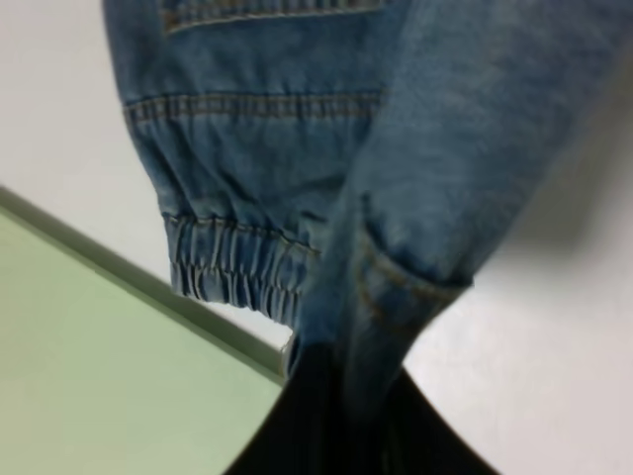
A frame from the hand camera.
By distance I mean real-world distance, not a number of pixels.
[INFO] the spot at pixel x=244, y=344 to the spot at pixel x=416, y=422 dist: 290 mm
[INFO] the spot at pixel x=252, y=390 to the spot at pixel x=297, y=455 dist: 295 mm
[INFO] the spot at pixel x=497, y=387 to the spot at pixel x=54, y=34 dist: 365 mm
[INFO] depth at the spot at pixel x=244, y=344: 371 mm
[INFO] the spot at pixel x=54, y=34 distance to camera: 417 mm
